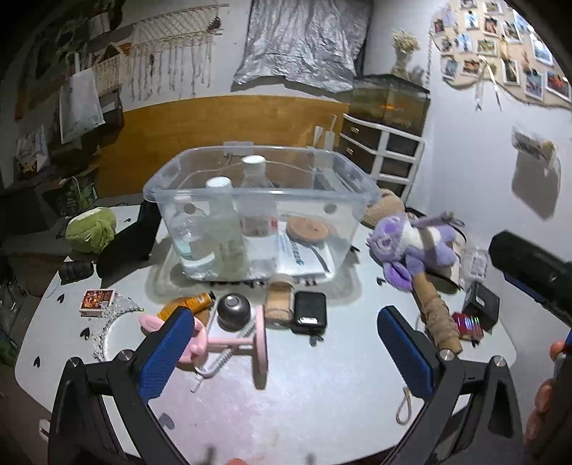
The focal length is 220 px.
Please verify whether the lens is less than 60 centimeters from the surface at (109, 171). Answer yes or no.
no

Tell me how far into the scene the surface at (382, 306) sits, measured from the camera. Give it in centimeters. Reply in plain English.
Estimated at 39.9 centimeters.

what depth is the surface at (345, 261) at
Give it in centimeters. Reply in plain English.
It's 50.0 centimeters away.

